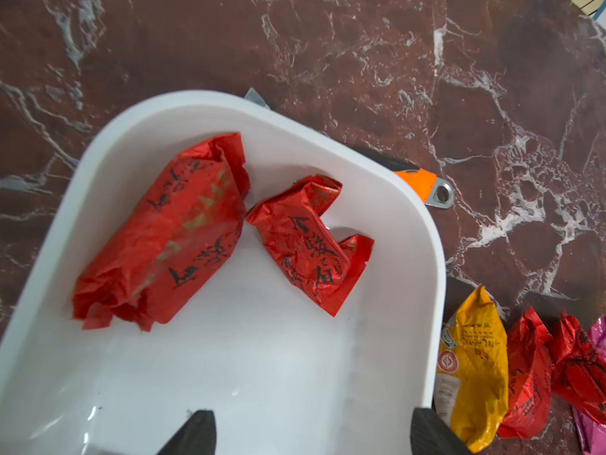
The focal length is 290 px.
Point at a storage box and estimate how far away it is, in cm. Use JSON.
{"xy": [432, 268], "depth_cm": 15.2}
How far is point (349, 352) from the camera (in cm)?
19.0
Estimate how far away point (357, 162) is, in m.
0.14
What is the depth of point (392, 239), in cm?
17.2
